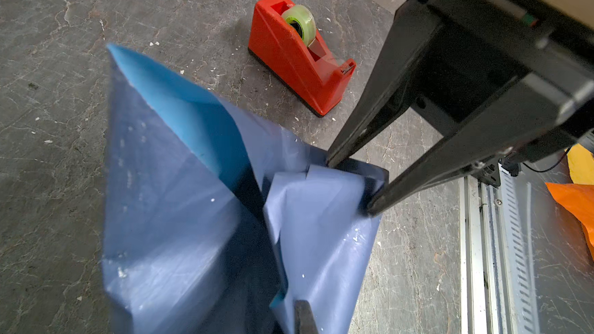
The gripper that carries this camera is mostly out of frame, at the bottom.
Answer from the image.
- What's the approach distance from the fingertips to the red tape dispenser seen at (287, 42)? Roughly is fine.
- 29 cm
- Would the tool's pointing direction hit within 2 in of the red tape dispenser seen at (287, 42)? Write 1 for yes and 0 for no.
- 0
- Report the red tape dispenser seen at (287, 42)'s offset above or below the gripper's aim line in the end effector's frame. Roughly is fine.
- up by 11 cm
